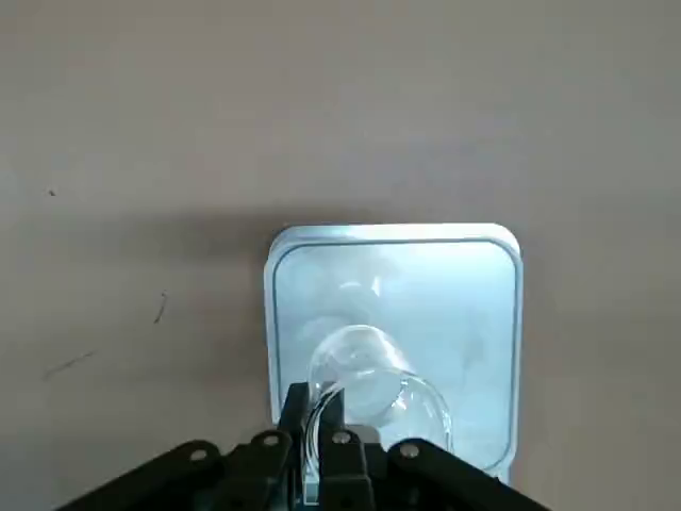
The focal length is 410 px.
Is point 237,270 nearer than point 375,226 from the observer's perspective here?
No

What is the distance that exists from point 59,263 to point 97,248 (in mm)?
27

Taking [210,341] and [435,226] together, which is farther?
[210,341]

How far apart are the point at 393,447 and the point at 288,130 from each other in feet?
0.640

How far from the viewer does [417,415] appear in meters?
0.205

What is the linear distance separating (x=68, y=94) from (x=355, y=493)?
27.6 centimetres

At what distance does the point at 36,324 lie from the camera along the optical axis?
26.6cm

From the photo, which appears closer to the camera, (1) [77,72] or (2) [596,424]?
(1) [77,72]

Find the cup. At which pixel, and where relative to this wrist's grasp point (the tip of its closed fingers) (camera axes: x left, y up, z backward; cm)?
(377, 393), offset (-2.6, -1.2, -4.6)

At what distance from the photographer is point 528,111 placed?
247 mm

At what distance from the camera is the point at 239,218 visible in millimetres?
257

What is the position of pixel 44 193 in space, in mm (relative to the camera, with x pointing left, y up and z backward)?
(185, 40, -254)

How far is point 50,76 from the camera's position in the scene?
0.244 m

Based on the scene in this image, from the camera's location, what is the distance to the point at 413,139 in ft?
0.819

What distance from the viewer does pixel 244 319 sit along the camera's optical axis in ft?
0.872

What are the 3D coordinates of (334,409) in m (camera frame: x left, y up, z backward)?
(0.002, -0.048, -0.129)

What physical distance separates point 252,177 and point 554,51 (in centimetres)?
19.6

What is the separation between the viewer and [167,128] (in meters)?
0.249
